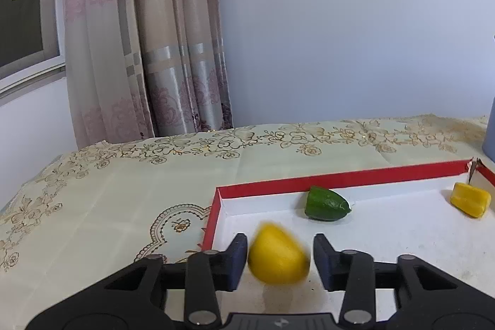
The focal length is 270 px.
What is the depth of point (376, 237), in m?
0.230
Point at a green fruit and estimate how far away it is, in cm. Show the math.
Position in the image: (327, 204)
Edge pixels: (305, 201), (351, 210)
Size in the image = sqrt((351 - 305)^2 + (210 - 201)^2) = 47 px
Physical size ≈ 4.4 cm
Distance = focal length * physical size / size in the image = 270 * 4.4 / 47 = 25.3 cm
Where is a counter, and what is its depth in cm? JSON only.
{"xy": [124, 188], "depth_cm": 33.0}
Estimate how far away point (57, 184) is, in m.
0.351
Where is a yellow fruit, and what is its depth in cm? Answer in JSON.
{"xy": [278, 254], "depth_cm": 13.0}
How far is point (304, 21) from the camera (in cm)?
92.3
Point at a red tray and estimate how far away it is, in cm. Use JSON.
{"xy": [339, 177], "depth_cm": 27.2}
